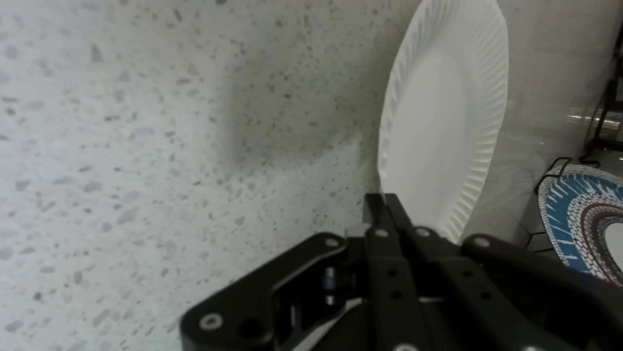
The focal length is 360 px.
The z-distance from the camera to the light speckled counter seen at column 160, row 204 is 112 mm.
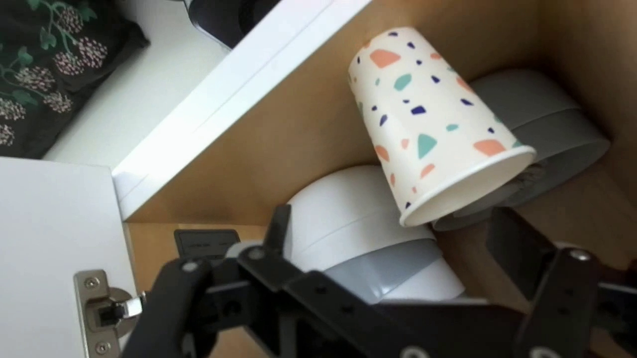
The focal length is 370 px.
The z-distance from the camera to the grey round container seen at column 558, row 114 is 314 mm.
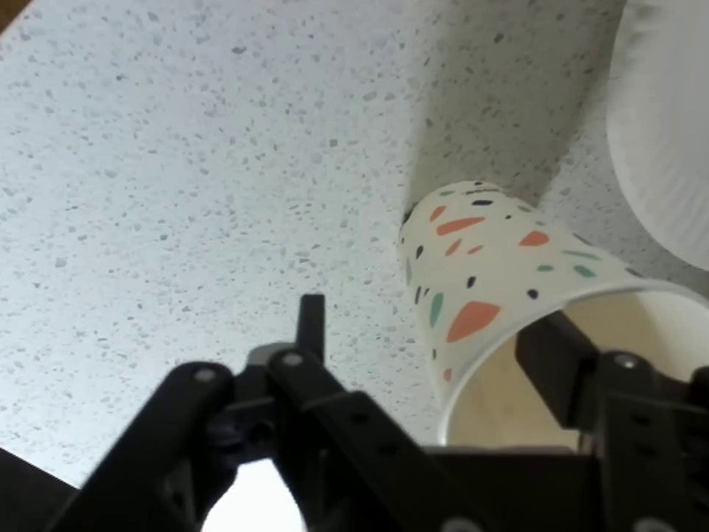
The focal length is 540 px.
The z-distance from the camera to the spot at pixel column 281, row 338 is 268 mm.
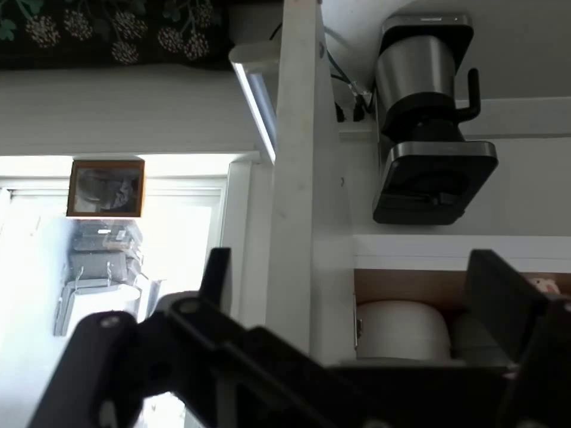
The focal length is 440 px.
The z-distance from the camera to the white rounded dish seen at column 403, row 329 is 694 mm.
